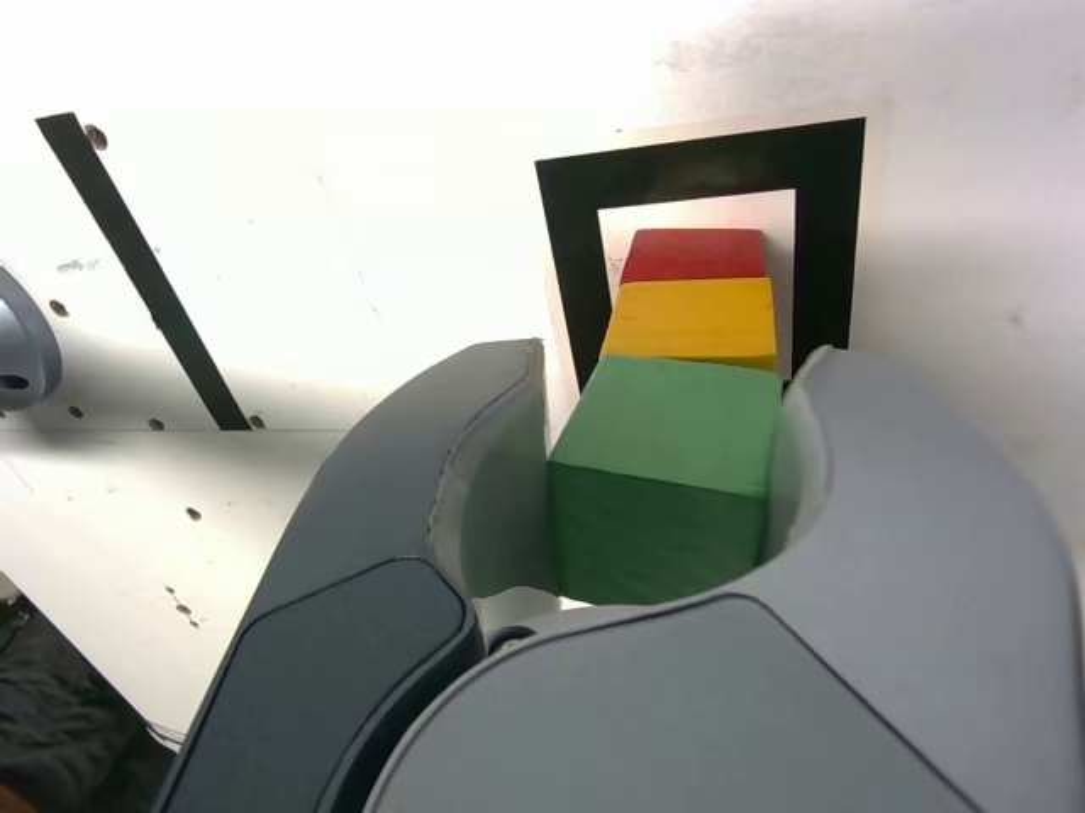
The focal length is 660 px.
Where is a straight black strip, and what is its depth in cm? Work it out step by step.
Pixel: (144, 273)
Edges: (53, 116), (235, 429)
Size in the image = √((235 − 53)² + (429 − 116)²) = 362 px
Real size ≈ 14.9 cm
Depth = focal length × real size ÷ size in the image = 660 × 14.9 ÷ 362 = 27.2 cm
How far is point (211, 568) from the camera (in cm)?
41.6
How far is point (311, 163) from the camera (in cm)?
23.3
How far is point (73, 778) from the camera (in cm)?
81.5
